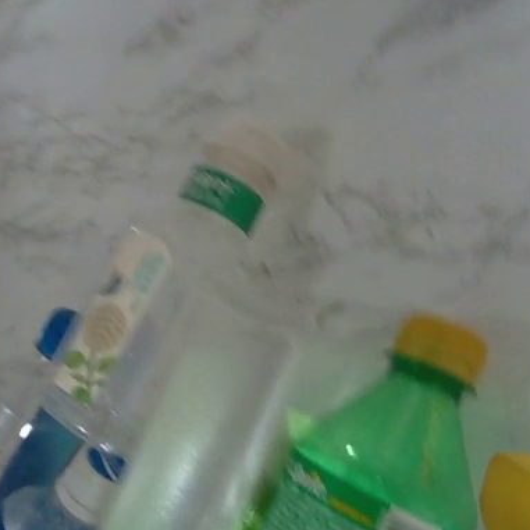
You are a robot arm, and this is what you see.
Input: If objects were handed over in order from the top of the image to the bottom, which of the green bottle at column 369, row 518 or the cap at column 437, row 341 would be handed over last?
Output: The green bottle
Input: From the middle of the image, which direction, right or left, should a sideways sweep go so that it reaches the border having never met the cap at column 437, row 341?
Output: Left
